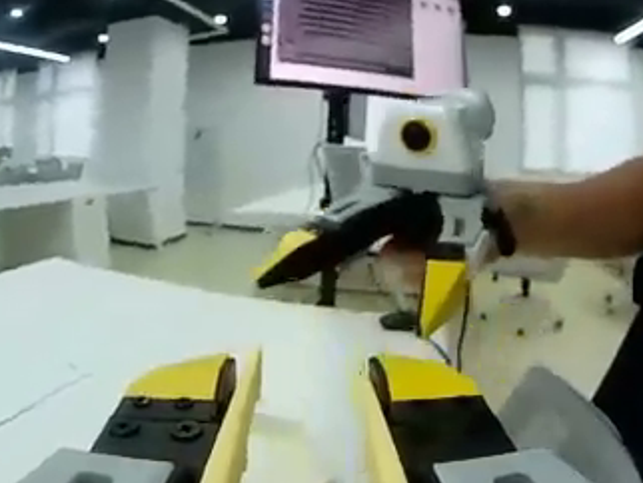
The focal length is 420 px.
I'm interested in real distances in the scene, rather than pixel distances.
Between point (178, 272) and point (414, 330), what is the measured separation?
3019 millimetres

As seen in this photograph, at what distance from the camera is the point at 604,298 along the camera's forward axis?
2.85 metres

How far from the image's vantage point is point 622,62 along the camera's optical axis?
3785 mm

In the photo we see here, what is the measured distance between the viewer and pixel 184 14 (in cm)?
412.5

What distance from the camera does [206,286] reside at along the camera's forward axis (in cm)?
323.9

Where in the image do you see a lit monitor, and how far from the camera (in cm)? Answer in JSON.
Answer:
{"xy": [360, 24], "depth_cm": 97.2}

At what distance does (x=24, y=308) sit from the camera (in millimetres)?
810

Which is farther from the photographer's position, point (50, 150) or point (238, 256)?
point (50, 150)

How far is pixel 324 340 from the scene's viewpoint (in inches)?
33.02

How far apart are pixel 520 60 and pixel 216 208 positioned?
4.05m

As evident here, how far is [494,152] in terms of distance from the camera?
14.327 ft

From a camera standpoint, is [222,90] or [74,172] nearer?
[74,172]

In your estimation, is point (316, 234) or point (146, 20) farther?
point (146, 20)

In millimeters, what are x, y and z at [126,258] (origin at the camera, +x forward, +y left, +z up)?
(3820, 1888, -212)

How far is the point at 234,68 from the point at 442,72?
424.5 cm

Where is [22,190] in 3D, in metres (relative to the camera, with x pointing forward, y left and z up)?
(2.828, 2.451, 0.330)

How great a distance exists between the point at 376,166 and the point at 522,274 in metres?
2.50

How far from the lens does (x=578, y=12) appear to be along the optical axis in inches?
142.16
